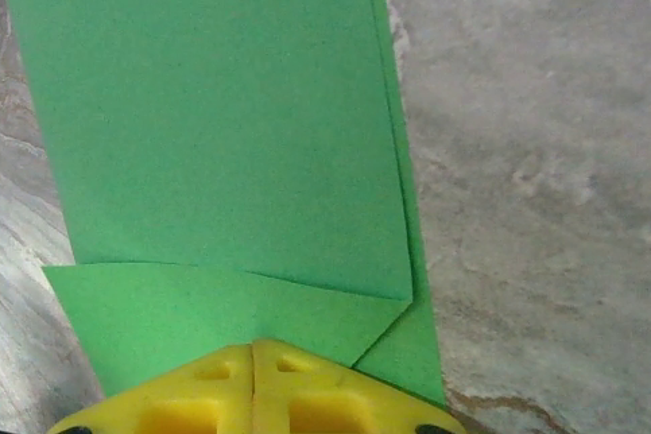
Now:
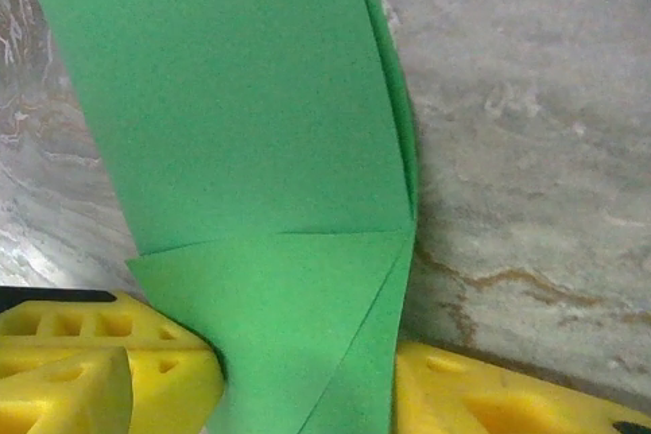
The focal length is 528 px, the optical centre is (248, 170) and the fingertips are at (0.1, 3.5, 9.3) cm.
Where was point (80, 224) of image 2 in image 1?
[29, 219]
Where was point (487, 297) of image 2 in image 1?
[479, 421]
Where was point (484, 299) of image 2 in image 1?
[475, 423]
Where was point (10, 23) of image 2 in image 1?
out of view
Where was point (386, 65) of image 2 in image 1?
[389, 99]
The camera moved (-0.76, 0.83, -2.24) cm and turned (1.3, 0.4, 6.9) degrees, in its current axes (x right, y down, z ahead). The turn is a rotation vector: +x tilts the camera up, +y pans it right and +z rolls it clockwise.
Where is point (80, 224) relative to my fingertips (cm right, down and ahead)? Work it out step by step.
In image 1: (29, 219)
Lens distortion: small
Corrected for the turn = (29, 219) rotated by (-1.3, -0.4, -6.9) degrees = (32, 258)
Disparity in x = 32 − 80 = -48 px
Pixels from centre = 32 − 248 = -216 px
Depth = (focal length × move right − pixels from centre × move ahead) / disparity = (528 × (-0.76) − (-216) × (-2.24)) / (-48) = (-401.28 − 483.84) / (-48) = -885.12 / (-48) = 18.4 cm
Right of the camera = (x − centre x) × depth / focal length = (80 − 248) × 18.4 / 528 = -5.9 cm
Down from the camera = (y − centre y) × depth / focal length = (224 − 170) × 18.4 / 528 = 1.9 cm
From the fingertips = (right, down, depth) − fingertips = (-5.9, 1.9, 18.4) − (0.1, 3.5, 9.3) = (-6.0, -1.6, 9.1) cm
Between the fingers? no
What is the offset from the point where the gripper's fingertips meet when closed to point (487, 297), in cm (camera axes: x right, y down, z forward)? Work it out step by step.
In image 1: (479, 421)
Lens distortion: small
Corrected for the turn = (479, 421) rotated by (-1.3, -0.4, -6.9) degrees = (506, 405)
Disparity in y = 405 − 297 = 108 px
Pixels from centre = 405 − 170 = 235 px
Depth = (focal length × move down − pixels from centre × move ahead) / disparity = (528 × 0.83 − 235 × (-2.24)) / 108 = (438.24 − (-526.4)) / 108 = 964.64 / 108 = 8.9 cm
Right of the camera = (x − centre x) × depth / focal length = (487 − 248) × 8.9 / 528 = 4.0 cm
Down from the camera = (y − centre y) × depth / focal length = (297 − 170) × 8.9 / 528 = 2.1 cm
From the fingertips = (right, down, depth) − fingertips = (4.0, 2.1, 8.9) − (0.1, 3.5, 9.3) = (3.9, -1.4, -0.4) cm
Between the fingers? maybe
